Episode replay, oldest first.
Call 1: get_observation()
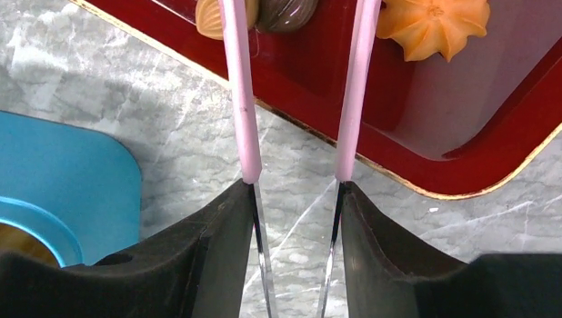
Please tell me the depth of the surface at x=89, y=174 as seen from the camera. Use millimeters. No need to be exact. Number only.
163
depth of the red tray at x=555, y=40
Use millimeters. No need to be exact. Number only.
143
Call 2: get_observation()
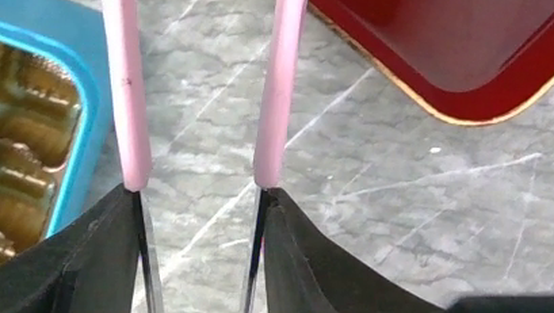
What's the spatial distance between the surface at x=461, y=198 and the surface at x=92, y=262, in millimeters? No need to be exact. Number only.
221
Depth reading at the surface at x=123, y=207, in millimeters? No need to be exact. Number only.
122
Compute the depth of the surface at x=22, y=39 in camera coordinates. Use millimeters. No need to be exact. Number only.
183
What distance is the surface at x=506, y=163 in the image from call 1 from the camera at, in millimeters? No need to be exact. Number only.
154
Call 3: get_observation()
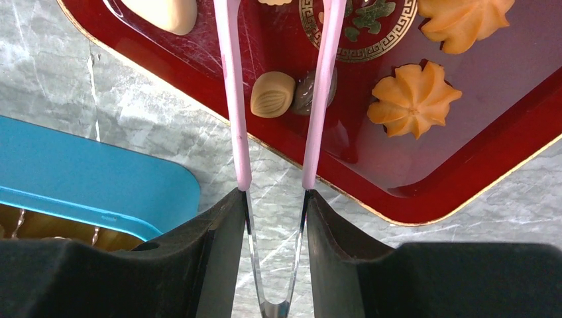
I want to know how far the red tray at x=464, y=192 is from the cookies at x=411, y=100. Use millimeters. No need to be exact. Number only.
70
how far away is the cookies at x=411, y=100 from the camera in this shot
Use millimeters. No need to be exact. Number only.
144
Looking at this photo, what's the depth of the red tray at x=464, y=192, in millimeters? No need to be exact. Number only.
170
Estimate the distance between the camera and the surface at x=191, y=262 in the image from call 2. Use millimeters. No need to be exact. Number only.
292
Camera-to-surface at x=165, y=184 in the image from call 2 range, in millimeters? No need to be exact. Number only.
273
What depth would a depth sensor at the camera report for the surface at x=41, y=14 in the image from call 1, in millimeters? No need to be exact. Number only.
159
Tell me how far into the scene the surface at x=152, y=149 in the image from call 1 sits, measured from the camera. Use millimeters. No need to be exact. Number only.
185
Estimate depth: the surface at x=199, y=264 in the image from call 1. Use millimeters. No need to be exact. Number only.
80
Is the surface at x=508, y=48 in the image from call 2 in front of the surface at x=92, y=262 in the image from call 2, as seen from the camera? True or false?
False
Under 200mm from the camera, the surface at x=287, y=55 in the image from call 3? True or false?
True
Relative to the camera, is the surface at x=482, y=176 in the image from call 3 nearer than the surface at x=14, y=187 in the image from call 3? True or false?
False
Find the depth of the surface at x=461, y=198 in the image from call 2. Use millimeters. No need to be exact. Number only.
282
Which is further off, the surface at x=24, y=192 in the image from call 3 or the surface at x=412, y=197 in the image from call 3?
surface at x=412, y=197 in the image from call 3
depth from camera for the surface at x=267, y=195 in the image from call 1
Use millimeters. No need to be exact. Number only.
192
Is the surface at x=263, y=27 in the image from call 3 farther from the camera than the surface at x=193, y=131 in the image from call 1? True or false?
False
